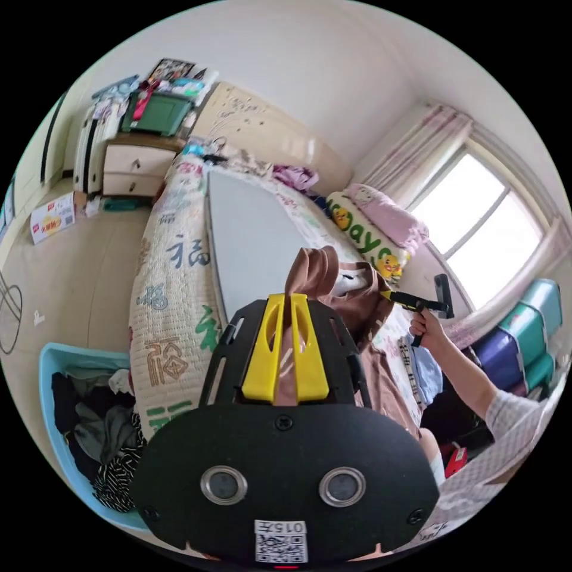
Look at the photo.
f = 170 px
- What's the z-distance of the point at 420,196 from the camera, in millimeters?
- Approx. 1457 mm
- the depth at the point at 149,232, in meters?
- Approx. 0.36 m
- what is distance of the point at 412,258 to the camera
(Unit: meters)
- Approx. 1.50 m
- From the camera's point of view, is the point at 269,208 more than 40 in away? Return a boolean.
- False
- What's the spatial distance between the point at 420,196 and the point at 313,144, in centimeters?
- Approx. 142 cm
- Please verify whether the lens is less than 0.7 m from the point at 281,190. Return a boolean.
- False
